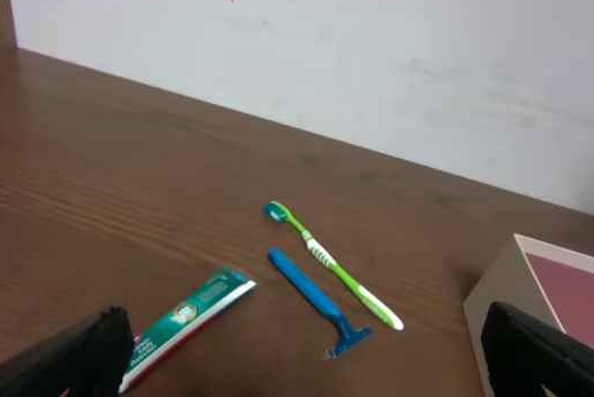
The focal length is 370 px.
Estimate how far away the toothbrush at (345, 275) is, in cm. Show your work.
Physical span ~ 18.3 cm
Endpoints: (268, 203), (402, 328)
Apparent span = sqrt((402 - 268)**2 + (328 - 203)**2) = 183 px
Depth = focal length * physical span / apparent span = 370 * 18.3 / 183 = 37.0 cm
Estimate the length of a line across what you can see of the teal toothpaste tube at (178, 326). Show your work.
Physical span ~ 2.0 cm
Endpoints: (168, 313), (187, 337)
Apparent span = sqrt((187 - 168)**2 + (337 - 313)**2) = 31 px
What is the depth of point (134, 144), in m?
0.458
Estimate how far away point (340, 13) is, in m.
0.520
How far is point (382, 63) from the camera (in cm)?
54.5
